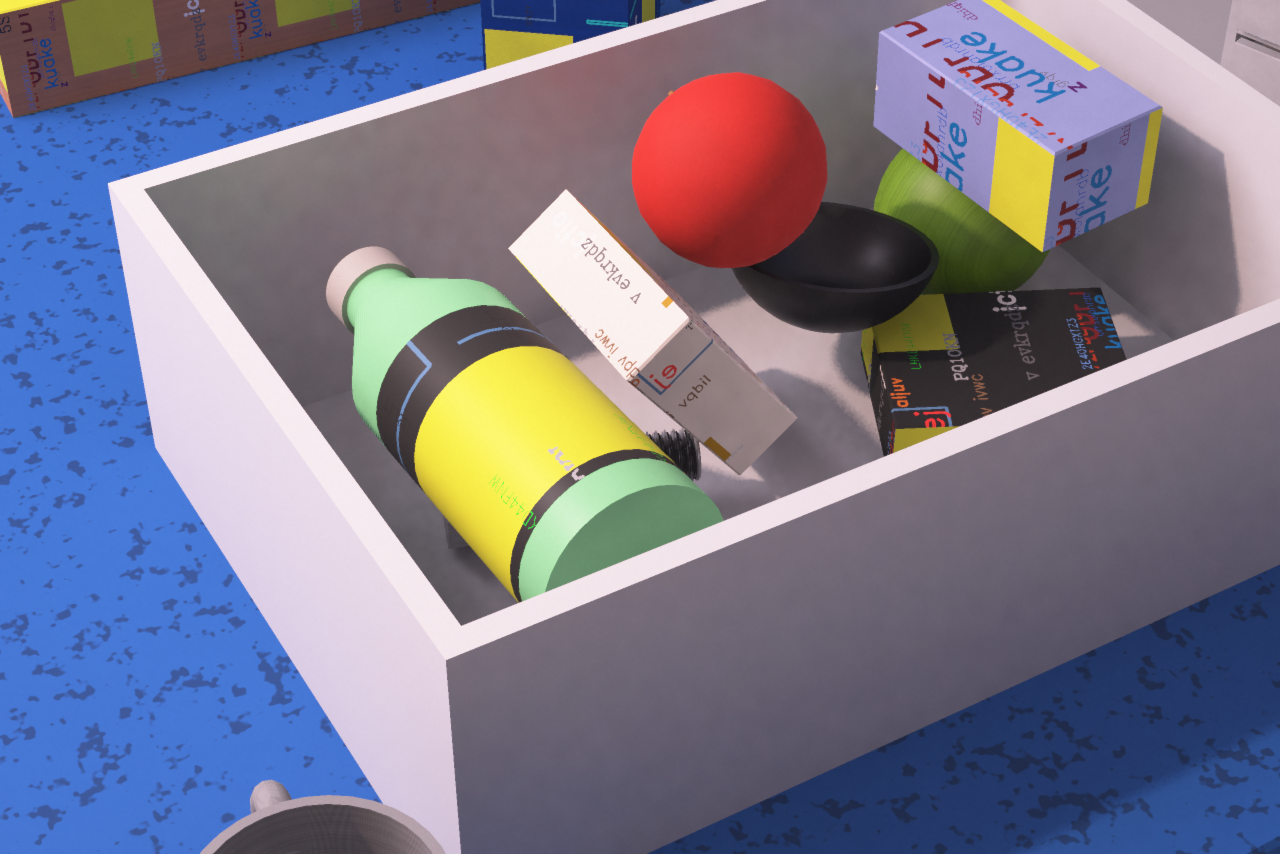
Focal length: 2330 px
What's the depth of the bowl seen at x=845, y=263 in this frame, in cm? 90 centimetres
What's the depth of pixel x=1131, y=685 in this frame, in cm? 78 centimetres
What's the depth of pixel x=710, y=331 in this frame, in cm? 82 centimetres
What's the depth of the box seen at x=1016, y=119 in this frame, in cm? 83 centimetres
